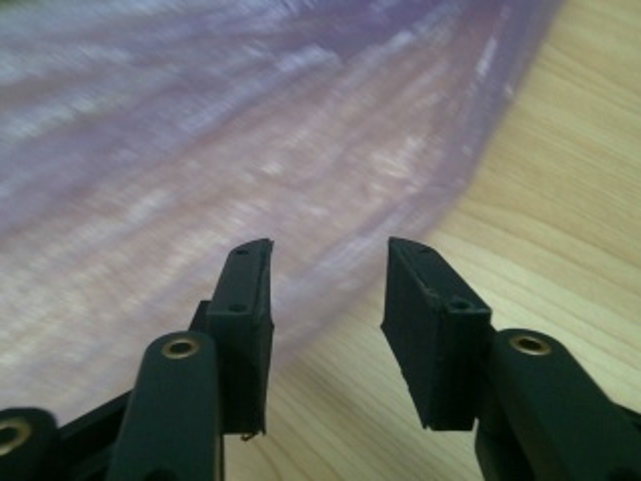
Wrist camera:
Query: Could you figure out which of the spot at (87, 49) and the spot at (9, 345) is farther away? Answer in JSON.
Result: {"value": "spot at (87, 49)"}
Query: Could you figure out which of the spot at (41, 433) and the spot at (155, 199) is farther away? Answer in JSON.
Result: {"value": "spot at (155, 199)"}
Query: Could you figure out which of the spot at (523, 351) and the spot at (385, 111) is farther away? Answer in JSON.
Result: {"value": "spot at (385, 111)"}
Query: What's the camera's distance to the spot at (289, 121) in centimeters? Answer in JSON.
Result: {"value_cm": 18.5}
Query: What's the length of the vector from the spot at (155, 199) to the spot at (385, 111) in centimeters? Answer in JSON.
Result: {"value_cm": 10.4}
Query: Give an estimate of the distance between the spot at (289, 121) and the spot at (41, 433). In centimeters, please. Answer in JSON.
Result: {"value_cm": 15.4}
